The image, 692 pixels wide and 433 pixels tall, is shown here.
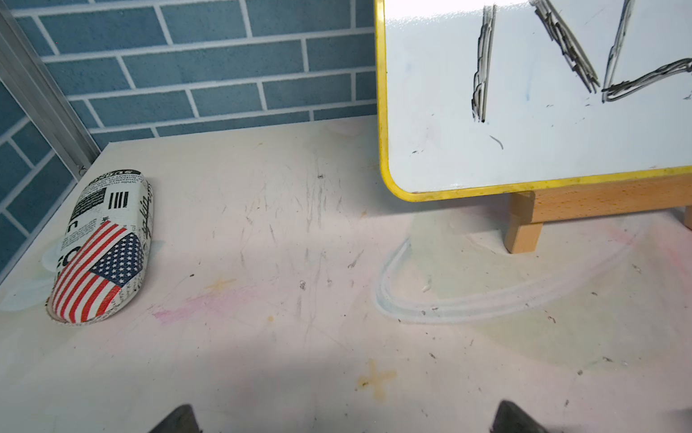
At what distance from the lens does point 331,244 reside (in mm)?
251

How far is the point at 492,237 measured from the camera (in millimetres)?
248

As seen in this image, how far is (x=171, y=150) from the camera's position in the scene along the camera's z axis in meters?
0.373

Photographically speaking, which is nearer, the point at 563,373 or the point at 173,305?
the point at 563,373

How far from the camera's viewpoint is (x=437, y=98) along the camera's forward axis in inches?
7.66

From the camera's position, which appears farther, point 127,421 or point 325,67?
point 325,67

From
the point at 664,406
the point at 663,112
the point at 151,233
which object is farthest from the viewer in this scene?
the point at 151,233

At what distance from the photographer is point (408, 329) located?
0.644 feet

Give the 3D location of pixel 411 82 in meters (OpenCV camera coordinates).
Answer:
(0.040, -0.076, 0.191)

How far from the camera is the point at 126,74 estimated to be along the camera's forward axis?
14.97 inches

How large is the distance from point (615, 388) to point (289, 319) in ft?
0.648

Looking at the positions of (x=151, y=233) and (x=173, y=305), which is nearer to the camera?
(x=173, y=305)

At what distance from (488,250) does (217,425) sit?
0.216 m

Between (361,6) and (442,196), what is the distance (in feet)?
0.911

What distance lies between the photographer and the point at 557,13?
18.9 centimetres

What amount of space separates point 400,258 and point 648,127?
7.35 inches

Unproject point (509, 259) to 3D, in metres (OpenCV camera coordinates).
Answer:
(0.126, 0.032, 0.232)

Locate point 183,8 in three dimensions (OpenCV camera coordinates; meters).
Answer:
(-0.183, -0.217, 0.351)

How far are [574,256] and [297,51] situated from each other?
0.360 metres

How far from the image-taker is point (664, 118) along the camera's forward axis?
20.9 centimetres

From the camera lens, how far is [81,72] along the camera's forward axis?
1.226 feet

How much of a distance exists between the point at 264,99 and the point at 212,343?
315 mm

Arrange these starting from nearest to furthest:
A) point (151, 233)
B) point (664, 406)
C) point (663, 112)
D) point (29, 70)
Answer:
point (664, 406) → point (663, 112) → point (151, 233) → point (29, 70)
